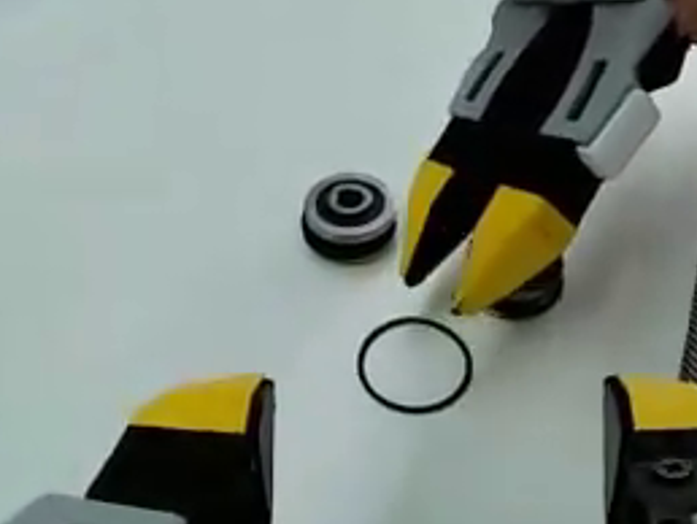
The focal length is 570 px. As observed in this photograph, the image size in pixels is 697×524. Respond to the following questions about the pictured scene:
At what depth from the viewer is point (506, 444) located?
0.200 metres

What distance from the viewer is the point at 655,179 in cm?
28.2

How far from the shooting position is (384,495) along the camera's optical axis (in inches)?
7.56

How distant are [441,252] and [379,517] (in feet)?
0.346

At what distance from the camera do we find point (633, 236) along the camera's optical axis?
25.8cm

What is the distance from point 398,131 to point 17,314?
234 millimetres

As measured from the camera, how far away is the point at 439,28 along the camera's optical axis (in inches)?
16.06

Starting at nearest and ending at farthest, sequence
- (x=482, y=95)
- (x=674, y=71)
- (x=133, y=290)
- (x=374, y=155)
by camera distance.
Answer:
1. (x=674, y=71)
2. (x=482, y=95)
3. (x=133, y=290)
4. (x=374, y=155)

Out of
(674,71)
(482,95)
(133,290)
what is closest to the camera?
(674,71)

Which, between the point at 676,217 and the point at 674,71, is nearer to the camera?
the point at 674,71

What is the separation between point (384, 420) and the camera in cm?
21.2

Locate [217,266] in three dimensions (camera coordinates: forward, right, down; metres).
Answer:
(0.266, -0.062, 0.004)

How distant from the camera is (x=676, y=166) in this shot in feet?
0.943

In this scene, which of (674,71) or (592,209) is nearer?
(674,71)

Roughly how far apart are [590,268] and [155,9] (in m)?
0.426

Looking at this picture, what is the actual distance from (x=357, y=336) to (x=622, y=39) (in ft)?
0.509

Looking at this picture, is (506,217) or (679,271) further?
(679,271)

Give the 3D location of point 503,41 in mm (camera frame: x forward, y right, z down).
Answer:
(221, 65, -92)

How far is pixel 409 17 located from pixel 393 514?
1.205 feet

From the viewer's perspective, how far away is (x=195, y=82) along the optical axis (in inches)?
14.74

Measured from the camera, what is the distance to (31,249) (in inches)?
10.91

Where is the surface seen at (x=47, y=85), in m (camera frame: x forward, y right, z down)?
(0.388, -0.240, -0.119)

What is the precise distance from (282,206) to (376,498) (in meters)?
0.154
